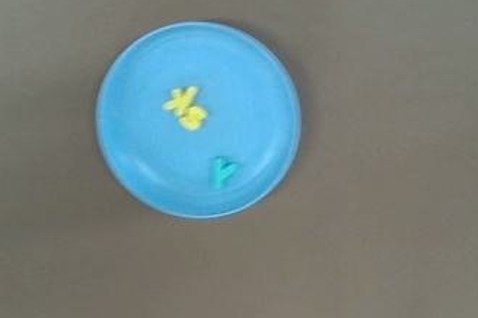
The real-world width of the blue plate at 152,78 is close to 199 mm.
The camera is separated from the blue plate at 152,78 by 557 mm.
